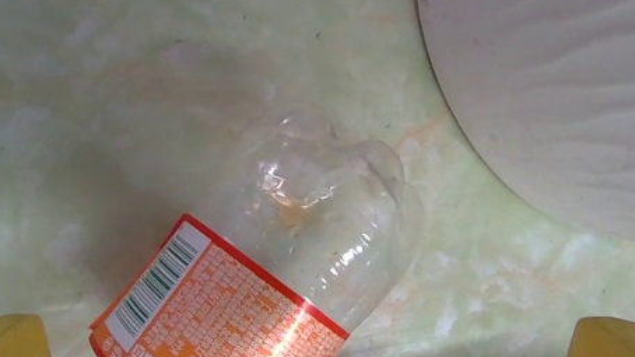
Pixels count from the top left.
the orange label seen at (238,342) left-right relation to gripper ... Left.
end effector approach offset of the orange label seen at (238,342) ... 0.021 m.
